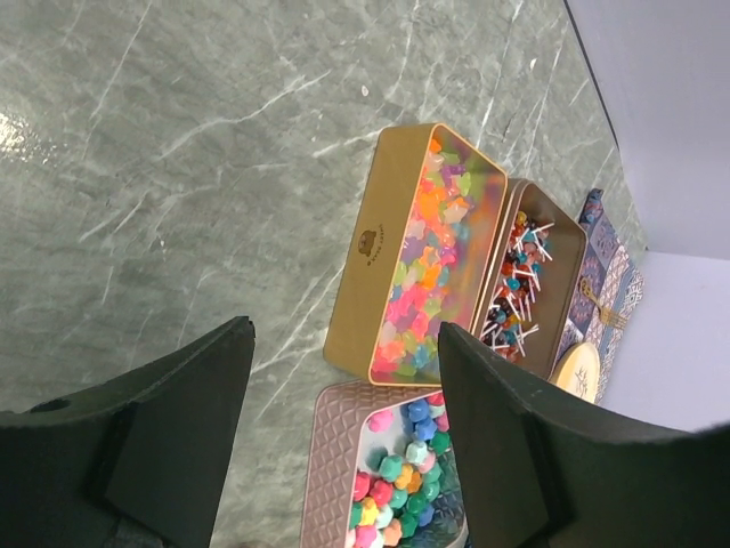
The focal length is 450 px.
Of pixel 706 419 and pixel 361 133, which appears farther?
pixel 706 419

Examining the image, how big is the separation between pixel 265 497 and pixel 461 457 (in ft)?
0.836

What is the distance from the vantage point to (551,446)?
62 mm

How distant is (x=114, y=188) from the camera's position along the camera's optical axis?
223 millimetres

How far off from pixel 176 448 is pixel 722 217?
36.52 inches

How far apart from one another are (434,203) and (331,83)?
12.8 cm

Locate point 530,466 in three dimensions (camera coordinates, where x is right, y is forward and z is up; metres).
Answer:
(0.026, 0.070, -0.030)

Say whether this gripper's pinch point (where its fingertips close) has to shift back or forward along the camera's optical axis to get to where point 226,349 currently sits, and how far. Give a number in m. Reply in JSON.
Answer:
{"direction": "back", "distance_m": 0.028}

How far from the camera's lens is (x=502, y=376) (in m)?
0.096

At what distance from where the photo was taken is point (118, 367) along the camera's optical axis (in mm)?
239

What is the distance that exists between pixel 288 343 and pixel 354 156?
0.143 m

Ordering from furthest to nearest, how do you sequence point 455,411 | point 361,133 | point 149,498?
1. point 361,133
2. point 455,411
3. point 149,498

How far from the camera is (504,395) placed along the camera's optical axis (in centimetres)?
8.6

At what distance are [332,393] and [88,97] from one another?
244 millimetres

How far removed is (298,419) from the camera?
1.096 ft

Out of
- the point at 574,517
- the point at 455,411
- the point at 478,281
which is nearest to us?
the point at 574,517

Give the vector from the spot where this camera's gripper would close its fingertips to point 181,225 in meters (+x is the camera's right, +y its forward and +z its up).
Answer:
(-0.096, 0.100, 0.046)

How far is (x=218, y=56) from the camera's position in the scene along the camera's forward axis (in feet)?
0.809

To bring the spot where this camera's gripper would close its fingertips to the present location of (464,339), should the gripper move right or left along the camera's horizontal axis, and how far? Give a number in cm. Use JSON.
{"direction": "right", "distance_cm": 3.4}

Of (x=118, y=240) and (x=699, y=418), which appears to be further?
(x=699, y=418)

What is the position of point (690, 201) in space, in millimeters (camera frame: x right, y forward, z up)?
(553, 745, 127)

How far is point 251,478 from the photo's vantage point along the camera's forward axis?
313 mm

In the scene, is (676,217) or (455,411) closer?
(455,411)

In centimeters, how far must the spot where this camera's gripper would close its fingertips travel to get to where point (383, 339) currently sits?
21.3

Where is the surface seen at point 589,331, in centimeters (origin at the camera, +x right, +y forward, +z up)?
(37.7, 74.1, -9.1)

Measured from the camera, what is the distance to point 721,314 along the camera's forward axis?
2.683 feet

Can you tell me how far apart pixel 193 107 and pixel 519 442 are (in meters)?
0.238
